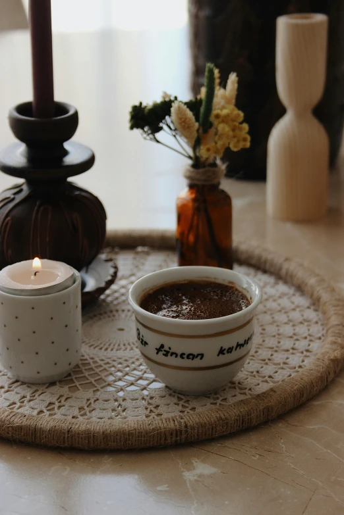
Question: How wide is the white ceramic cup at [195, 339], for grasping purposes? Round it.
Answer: About 7 cm

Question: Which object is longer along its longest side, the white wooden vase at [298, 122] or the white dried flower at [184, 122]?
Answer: The white wooden vase

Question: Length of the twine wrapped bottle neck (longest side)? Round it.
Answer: About 3 cm

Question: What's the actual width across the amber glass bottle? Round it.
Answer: About 4 cm

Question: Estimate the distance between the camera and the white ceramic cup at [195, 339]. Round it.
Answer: About 61 cm

